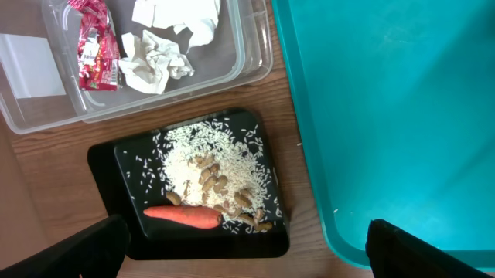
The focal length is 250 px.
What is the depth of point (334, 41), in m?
0.259
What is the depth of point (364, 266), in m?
0.291
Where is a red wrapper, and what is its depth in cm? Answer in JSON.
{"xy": [98, 56], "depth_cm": 33.0}
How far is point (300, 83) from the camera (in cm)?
27.6
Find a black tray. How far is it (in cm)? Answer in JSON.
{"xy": [164, 239], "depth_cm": 40.5}
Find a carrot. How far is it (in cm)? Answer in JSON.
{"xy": [202, 217], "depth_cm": 34.5}
